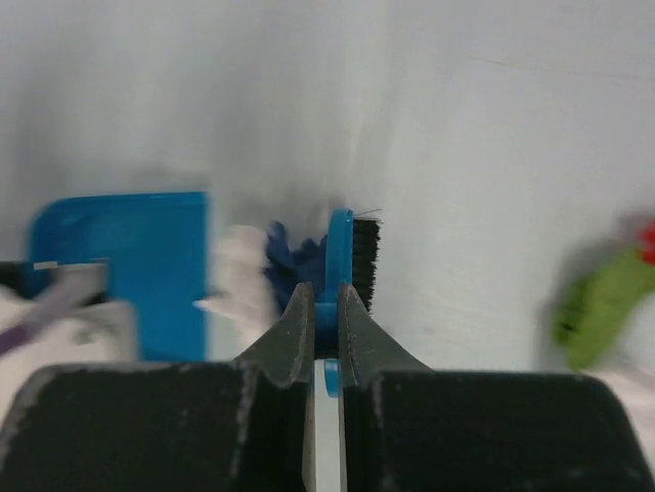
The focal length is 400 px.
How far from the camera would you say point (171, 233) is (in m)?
0.27

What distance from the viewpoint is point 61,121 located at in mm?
274

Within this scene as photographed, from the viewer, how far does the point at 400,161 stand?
262 millimetres

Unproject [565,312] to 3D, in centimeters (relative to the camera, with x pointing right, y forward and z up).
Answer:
(14.8, 25.2, -4.0)

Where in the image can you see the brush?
(343, 256)

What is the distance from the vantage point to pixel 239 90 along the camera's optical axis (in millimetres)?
267

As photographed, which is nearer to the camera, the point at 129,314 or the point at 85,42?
the point at 129,314

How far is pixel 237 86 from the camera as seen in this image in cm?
26.7

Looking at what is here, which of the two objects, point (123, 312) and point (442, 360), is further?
point (442, 360)

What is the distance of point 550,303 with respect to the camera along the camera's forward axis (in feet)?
0.85

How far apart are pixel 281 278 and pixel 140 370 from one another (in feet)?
0.72

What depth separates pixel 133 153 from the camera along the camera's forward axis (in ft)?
0.89

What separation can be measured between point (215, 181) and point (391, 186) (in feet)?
0.39

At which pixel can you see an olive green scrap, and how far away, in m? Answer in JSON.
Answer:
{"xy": [604, 302], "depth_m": 0.234}

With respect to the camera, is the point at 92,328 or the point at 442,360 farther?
the point at 442,360

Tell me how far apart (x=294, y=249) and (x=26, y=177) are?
0.642 feet

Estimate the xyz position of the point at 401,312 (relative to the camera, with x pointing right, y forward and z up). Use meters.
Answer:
(0.046, 0.264, -0.042)

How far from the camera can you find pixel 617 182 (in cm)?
25.5

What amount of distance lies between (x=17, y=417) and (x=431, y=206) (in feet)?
0.82
